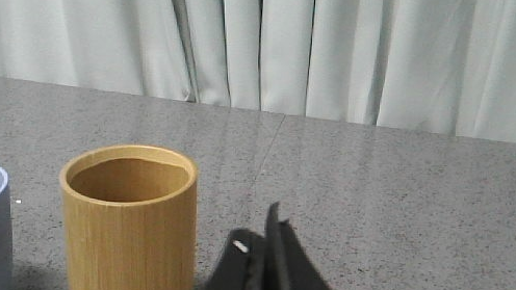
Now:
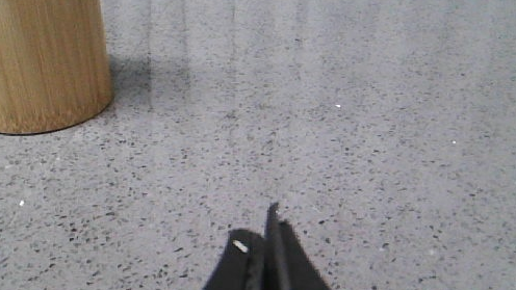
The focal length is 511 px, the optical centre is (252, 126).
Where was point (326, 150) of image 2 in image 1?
out of view
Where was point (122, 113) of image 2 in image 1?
out of view
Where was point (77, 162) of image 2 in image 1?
out of view
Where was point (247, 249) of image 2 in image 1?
on the gripper
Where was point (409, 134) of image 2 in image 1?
out of view
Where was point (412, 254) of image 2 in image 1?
out of view
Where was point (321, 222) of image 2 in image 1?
out of view
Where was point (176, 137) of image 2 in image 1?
out of view
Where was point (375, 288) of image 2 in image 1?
out of view
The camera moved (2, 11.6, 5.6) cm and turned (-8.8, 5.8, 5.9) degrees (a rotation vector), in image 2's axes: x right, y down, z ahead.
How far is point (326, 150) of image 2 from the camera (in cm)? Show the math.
Same point in image 1: out of view, so can't triangulate
Depth by eye ≈ 27.2 cm
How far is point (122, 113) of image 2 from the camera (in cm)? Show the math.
Same point in image 1: out of view, so can't triangulate
Depth by eye ≈ 30.4 cm
